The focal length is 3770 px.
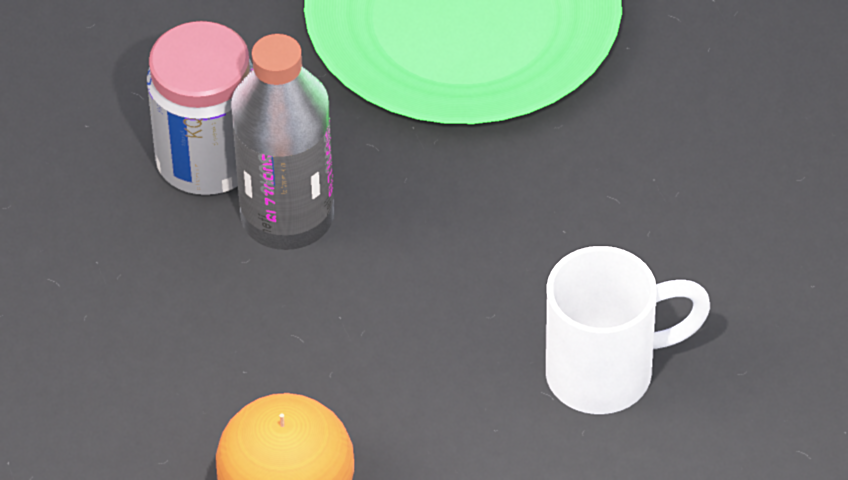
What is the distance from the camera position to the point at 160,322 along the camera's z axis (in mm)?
2381

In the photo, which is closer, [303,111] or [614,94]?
[303,111]

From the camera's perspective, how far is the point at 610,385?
90.94 inches

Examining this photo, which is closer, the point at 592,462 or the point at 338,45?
the point at 592,462

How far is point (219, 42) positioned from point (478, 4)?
0.226m

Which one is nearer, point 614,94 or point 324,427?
point 324,427

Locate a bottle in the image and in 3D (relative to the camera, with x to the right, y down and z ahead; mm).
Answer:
(282, 148), at (-88, -57, 2337)

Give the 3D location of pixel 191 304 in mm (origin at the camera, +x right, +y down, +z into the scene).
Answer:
(-147, 41, 2390)

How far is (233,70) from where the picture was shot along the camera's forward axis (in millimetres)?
2376

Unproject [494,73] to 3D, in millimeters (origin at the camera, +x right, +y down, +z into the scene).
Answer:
(47, -110, 2501)

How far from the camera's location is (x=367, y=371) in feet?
7.726

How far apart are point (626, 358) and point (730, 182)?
202 millimetres

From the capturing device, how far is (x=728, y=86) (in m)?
2.497

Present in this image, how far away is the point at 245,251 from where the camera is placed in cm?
241.6

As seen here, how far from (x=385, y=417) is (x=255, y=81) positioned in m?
0.222

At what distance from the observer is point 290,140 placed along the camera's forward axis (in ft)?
7.651

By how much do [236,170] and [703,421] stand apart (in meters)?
0.347

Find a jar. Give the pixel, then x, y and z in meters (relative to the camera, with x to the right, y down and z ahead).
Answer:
(196,105), at (-0.143, -0.085, 2.372)

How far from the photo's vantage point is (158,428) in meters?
2.330
